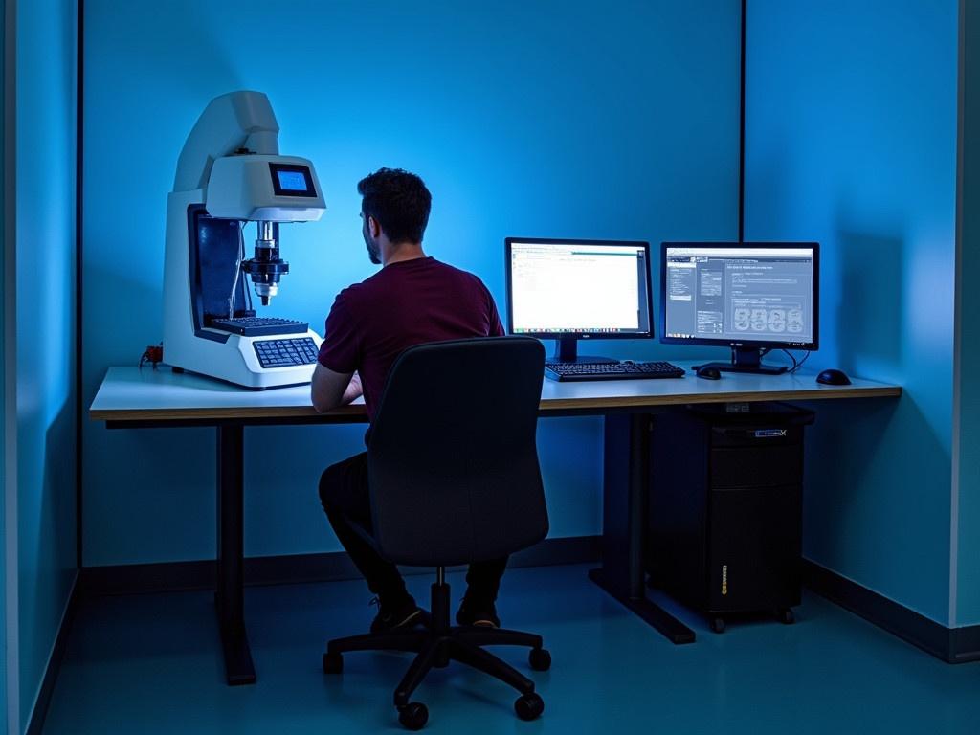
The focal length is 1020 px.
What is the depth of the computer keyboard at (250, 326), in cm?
273.0
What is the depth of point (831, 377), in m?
2.906
